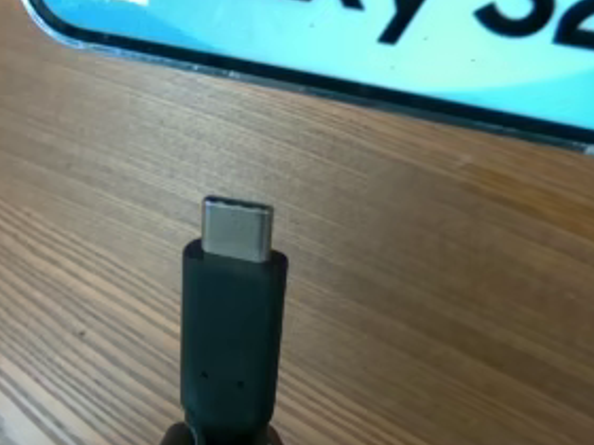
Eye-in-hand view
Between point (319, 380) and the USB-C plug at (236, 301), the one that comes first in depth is the USB-C plug at (236, 301).
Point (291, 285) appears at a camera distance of 38 cm.
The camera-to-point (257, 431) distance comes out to 9 cm.
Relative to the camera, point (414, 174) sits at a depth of 37 cm.
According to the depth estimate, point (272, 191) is 39 cm from the camera.
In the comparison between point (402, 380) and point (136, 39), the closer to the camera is point (136, 39).
